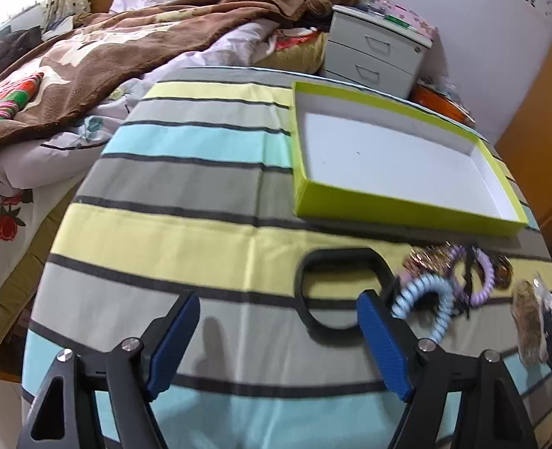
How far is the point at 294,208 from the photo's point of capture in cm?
16.8

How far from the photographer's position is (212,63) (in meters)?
0.45

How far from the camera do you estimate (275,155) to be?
201 mm

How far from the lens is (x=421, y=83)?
0.94m

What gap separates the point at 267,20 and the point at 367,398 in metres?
0.96

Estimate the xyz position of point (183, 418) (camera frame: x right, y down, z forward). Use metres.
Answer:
(-0.047, 0.097, 0.092)

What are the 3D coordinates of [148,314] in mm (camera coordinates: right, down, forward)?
(-71, 49, 120)

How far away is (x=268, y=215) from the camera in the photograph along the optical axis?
0.17 metres

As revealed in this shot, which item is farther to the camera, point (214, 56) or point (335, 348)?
point (214, 56)

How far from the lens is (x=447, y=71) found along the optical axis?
89.7 centimetres

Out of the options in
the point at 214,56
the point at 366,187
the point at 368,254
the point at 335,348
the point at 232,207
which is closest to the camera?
the point at 335,348

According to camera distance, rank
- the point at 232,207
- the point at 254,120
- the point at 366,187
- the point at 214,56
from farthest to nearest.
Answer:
the point at 214,56 → the point at 254,120 → the point at 366,187 → the point at 232,207

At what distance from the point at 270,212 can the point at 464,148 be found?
0.988ft

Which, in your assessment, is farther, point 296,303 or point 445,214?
point 445,214

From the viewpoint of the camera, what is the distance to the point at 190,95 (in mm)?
246

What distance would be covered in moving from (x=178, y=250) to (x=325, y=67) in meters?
1.04

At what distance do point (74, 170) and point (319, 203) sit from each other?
0.40 m

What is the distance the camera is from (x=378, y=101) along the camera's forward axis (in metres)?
0.24

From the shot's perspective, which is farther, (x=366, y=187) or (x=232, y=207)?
(x=366, y=187)

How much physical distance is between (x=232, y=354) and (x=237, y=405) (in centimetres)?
2.8

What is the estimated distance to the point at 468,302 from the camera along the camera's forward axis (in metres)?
0.14

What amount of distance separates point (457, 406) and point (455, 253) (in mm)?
119

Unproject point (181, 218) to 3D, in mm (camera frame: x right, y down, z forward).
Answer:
(-62, -4, 156)
